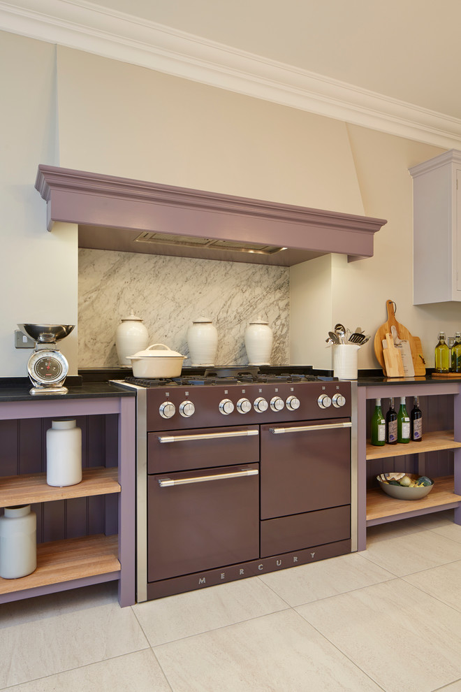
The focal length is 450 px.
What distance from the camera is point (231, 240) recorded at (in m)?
2.39

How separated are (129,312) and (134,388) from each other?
84cm

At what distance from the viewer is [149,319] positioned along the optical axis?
279cm

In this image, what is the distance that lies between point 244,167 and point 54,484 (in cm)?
195

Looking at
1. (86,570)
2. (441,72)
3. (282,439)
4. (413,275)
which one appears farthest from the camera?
(413,275)

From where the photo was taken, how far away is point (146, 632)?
1744 millimetres

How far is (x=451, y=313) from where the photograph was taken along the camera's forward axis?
353 centimetres

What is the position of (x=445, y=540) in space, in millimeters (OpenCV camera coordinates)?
(1237, 1121, 2609)

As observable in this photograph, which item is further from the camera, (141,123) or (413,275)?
(413,275)

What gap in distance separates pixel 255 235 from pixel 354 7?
124cm

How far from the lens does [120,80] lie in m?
2.40

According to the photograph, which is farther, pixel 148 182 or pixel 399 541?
pixel 399 541

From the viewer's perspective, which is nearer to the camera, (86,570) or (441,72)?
(86,570)

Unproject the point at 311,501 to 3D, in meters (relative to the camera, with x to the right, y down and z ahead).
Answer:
(0.42, 0.80, 2.34)

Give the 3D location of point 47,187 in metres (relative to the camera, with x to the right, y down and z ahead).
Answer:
(-0.82, -0.71, 2.03)

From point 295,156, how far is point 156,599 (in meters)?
2.53

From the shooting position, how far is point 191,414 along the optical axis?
2.04 metres

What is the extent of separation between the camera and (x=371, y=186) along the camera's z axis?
10.5 feet

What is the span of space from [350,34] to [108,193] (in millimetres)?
1646

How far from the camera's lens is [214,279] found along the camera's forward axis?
117 inches

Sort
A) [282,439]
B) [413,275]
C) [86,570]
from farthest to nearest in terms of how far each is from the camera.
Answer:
[413,275], [282,439], [86,570]

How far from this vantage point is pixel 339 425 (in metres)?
2.40

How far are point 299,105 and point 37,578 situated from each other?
9.83 feet
